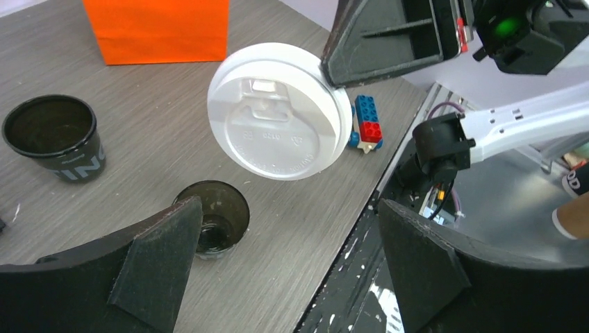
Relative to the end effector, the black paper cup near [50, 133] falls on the left.
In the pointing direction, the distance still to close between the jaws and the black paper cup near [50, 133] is 7.8 inches.
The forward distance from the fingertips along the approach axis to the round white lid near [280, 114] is 1.9 inches.
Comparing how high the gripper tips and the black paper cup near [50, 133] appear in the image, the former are lower.
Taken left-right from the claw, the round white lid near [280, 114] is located 0.2 inches to the left.
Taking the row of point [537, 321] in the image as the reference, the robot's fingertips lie above it.
